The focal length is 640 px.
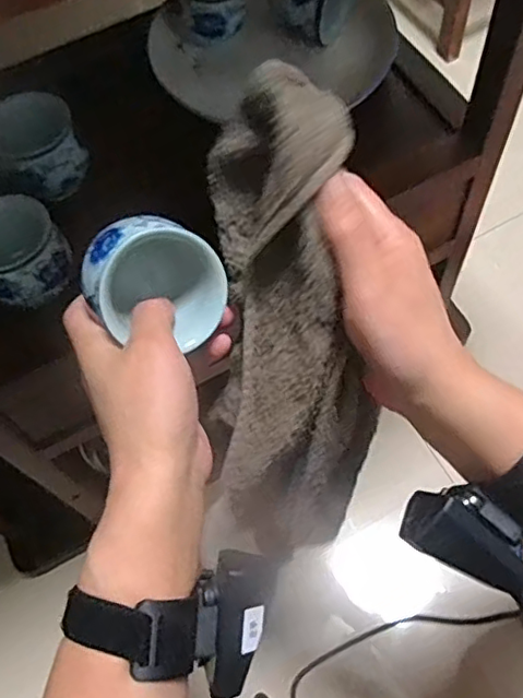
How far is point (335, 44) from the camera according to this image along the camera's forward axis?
58.0 cm

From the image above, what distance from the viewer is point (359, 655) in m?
0.726

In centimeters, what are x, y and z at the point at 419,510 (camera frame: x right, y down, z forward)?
(8.4, 8.6, 33.2)

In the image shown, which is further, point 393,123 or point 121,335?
point 393,123

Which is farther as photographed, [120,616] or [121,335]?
[121,335]

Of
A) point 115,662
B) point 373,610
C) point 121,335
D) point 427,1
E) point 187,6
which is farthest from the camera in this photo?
point 427,1

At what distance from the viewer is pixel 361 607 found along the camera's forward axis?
2.827ft

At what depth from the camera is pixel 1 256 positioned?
1.509 ft

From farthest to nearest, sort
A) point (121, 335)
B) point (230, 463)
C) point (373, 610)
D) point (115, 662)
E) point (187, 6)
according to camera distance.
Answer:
point (373, 610)
point (187, 6)
point (230, 463)
point (121, 335)
point (115, 662)

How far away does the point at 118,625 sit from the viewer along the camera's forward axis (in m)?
0.283

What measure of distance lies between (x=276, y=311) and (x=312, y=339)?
0.029 meters

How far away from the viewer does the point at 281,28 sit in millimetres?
586

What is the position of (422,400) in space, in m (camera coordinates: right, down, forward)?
(0.080, 0.026, 0.314)

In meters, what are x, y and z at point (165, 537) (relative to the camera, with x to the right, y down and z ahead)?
(-0.045, 0.088, 0.296)

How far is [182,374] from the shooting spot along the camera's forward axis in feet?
1.047

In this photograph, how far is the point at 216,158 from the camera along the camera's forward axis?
0.342 metres

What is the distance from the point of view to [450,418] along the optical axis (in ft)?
1.023

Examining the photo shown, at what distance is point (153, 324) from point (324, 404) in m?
0.105

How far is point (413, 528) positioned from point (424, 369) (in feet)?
0.275

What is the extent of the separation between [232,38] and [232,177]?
0.317 metres

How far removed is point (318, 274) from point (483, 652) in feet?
2.964

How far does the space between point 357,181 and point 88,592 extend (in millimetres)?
238

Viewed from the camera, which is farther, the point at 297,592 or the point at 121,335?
the point at 297,592
